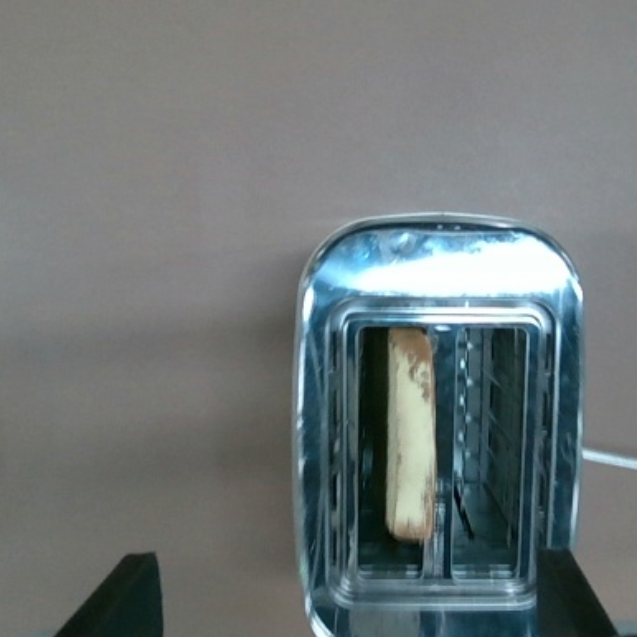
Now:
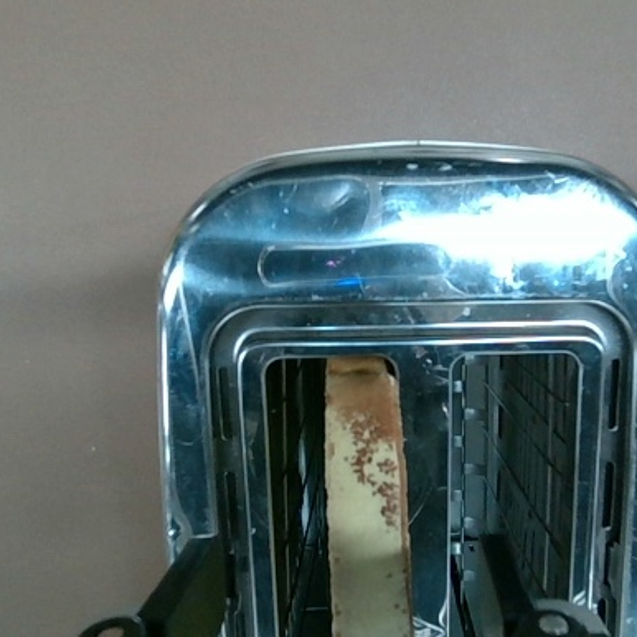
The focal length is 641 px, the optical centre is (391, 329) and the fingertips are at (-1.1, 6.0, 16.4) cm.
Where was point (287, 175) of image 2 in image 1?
[375, 229]
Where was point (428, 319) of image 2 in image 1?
[446, 306]
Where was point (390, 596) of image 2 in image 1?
[424, 439]
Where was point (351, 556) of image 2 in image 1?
[405, 417]
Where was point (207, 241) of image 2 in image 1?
[332, 262]
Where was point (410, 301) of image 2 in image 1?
[436, 297]
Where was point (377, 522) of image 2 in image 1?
[419, 400]
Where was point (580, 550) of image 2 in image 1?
[528, 440]
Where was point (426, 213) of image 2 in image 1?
[446, 251]
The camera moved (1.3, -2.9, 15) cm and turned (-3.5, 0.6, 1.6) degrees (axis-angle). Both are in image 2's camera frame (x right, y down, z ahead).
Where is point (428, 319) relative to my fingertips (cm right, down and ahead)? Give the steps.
In image 1: (446, 306)
Lens distortion: small
With the camera's turn undone = (446, 306) rotated by (3.5, -0.6, -1.6) degrees = (438, 265)
Parallax in y = 265 - 319 = -54 px
Pixels from centre = 265 - 329 = -64 px
Depth = (focal length * move down - pixels from centre * move ahead) / parallax = (641 * (-2.9) - (-64) * 15) / (-54) = (-1858.9 - (-960)) / (-54) = -898.9 / (-54) = 16.6 cm
Right of the camera = (x - centre x) * depth / focal length = (428 - 391) * 16.6 / 641 = 1.0 cm
Down from the camera = (y - centre y) * depth / focal length = (319 - 329) * 16.6 / 641 = -0.3 cm
From the fingertips = (right, down, depth) - fingertips = (1.0, -0.3, 16.6) - (-1.1, 6.0, 16.4) = (2.1, -6.3, 0.2) cm
Between the fingers? no
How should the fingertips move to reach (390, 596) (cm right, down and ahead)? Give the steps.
In image 1: (424, 439)
Lens distortion: small
With the camera's turn undone = (424, 439) rotated by (3.5, -0.6, -1.6) degrees = (420, 398)
Parallax in y = 398 - 596 = -198 px
Pixels from centre = 398 - 329 = 69 px
Depth = (focal length * move down - pixels from centre * move ahead) / parallax = (641 * (-2.9) - 69 * 15) / (-198) = (-1858.9 - 1035) / (-198) = -2893.9 / (-198) = 14.6 cm
Right of the camera = (x - centre x) * depth / focal length = (390 - 391) * 14.6 / 641 = 0.0 cm
Down from the camera = (y - centre y) * depth / focal length = (596 - 329) * 14.6 / 641 = 6.1 cm
From the fingertips = (right, down, depth) - fingertips = (0.0, 6.1, 14.6) - (-1.1, 6.0, 16.4) = (1.1, 0.1, -1.8) cm
Between the fingers? yes
